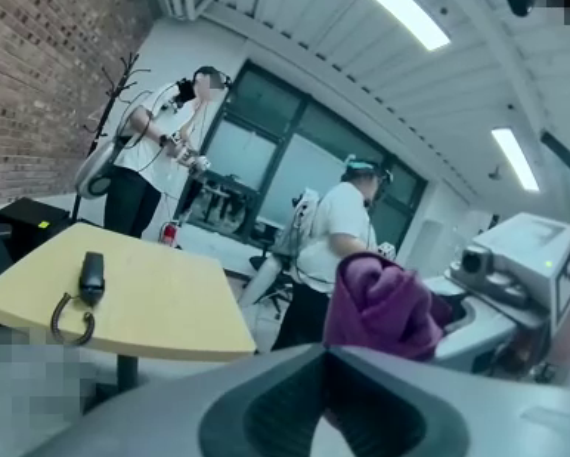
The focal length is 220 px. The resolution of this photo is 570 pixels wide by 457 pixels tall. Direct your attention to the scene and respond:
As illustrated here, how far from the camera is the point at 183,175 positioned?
2445 millimetres

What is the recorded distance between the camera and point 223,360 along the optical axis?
43.3 cm

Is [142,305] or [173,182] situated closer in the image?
[142,305]

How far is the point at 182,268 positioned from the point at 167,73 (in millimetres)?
2429

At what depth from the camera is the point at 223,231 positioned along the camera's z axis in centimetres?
286.4

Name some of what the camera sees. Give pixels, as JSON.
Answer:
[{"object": "purple cloth", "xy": [381, 305]}, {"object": "small handset", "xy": [92, 272]}]

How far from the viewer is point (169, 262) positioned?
758mm

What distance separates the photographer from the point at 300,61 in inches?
88.37

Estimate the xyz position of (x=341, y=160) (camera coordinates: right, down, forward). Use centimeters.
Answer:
(79.8, -98.8, 303.8)

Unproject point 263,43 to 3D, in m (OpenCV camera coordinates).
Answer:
(-0.309, -2.073, 2.117)

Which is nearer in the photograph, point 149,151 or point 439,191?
point 149,151

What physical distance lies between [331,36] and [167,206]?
2.502 m

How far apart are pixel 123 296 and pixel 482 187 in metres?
4.679

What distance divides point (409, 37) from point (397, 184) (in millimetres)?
2280

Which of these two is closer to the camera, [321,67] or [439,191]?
[321,67]

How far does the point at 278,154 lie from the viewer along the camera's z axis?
9.148 feet

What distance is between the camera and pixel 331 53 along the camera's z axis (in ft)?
6.928

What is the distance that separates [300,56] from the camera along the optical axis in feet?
7.317
